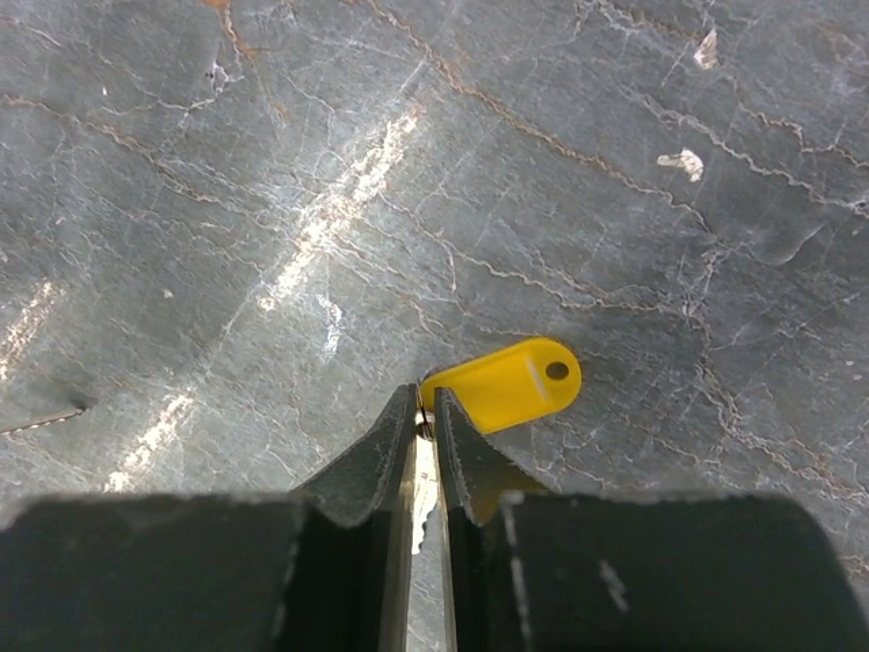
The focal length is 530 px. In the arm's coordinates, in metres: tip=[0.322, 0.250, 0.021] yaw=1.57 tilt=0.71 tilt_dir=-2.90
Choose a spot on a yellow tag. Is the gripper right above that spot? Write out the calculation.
Yellow tag: at (508, 383)
Spot straight below the gripper: (425, 401)
Gap right in the image ≈ 0.023 m
Gap up in the image ≈ 0.005 m
Image right, in the arm's axes = (cos(yaw), sin(yaw)) = (cos(1.57), sin(1.57)) = (0.001, 1.000)
Image up, in the arm's axes = (-sin(yaw), cos(yaw)) = (-1.000, 0.001)
Move = gap right · image right + gap up · image up = 0.023 · (0.001, 1.000) + 0.005 · (-1.000, 0.001) = (-0.005, 0.023) m
Goal = tip + move = (0.322, 0.250) + (-0.005, 0.023) = (0.317, 0.273) m
Length of the move = √((-0.005)² + 0.023²) = 0.024 m
Lined up (within 0.02 m)? 0.024 ≥ 0.02, so no
